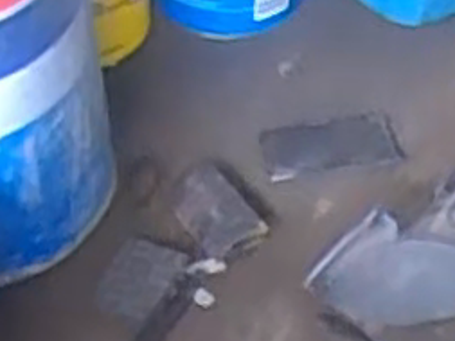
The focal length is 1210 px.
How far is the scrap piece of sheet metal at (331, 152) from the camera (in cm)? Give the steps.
Endpoints: (262, 157), (395, 135)
True size ≈ 8.0 cm
Size in pixels = √((395 - 262)² + (157 - 135)²) = 135 px
Depth = focal length · true size / size in pixels = 1210 · 8.0 / 135 = 71.7 cm
